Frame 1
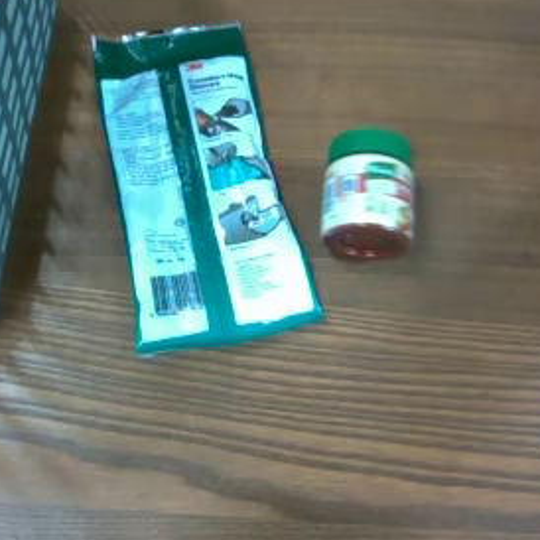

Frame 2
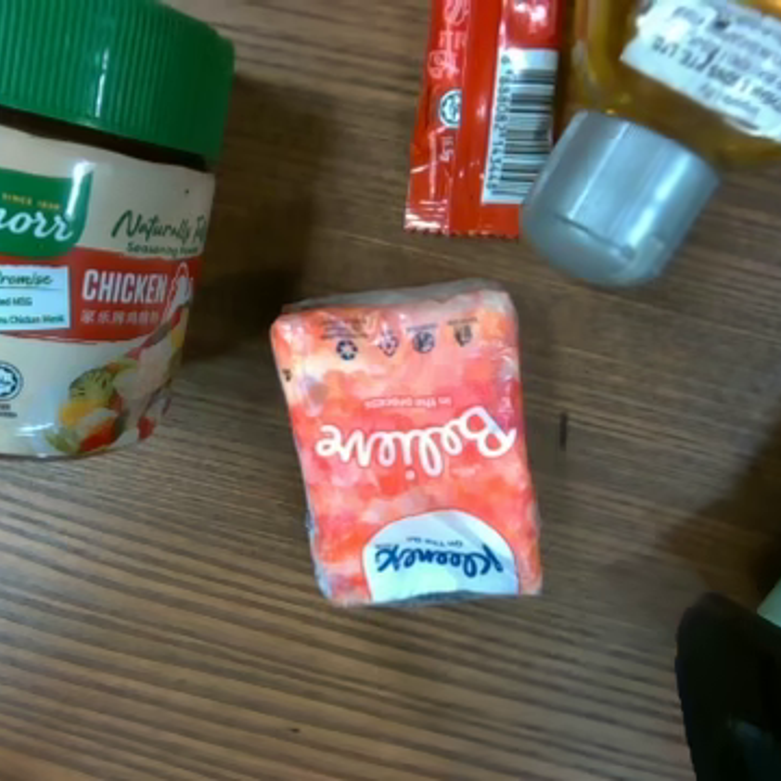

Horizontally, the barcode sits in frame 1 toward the left.
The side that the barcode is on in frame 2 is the right.
